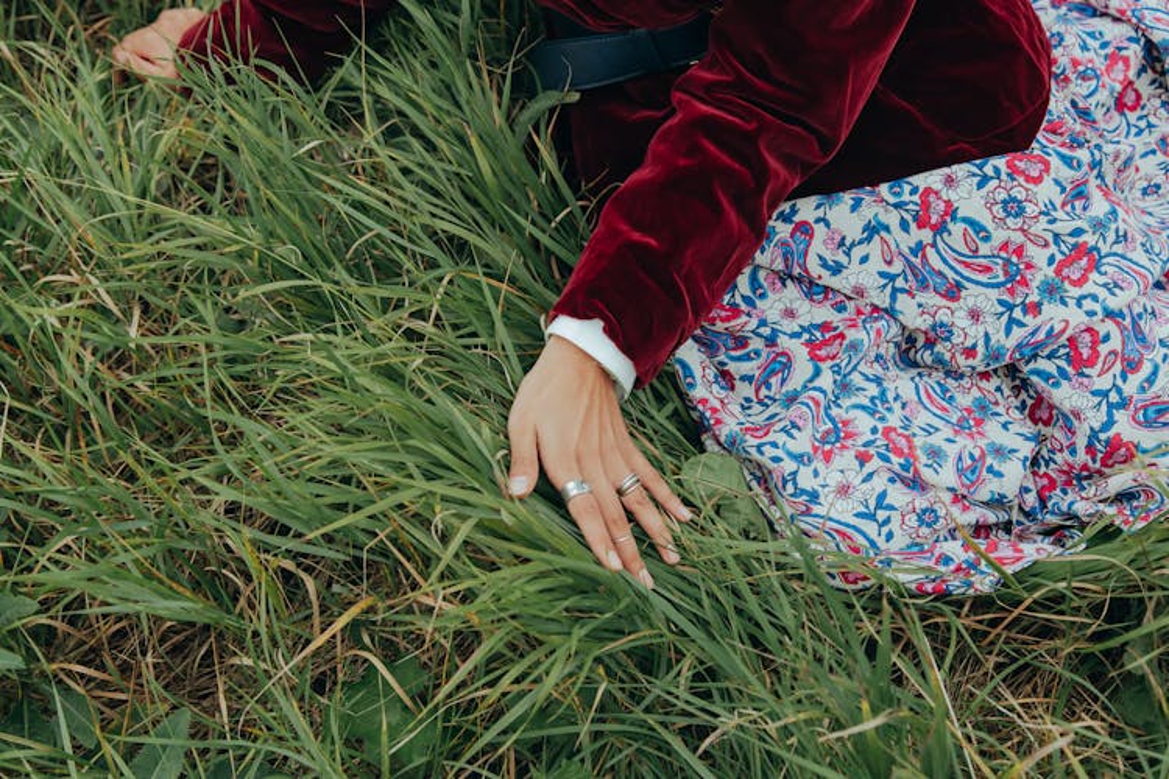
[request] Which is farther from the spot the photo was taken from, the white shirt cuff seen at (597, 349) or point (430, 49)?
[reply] point (430, 49)
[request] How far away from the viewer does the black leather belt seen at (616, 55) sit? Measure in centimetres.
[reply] around 109.3 centimetres
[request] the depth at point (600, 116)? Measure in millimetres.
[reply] around 1133 millimetres
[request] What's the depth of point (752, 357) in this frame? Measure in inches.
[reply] around 45.3 inches
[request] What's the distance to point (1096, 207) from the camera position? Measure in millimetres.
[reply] around 1111 millimetres
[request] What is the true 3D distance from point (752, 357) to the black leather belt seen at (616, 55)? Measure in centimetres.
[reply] around 27.5 centimetres
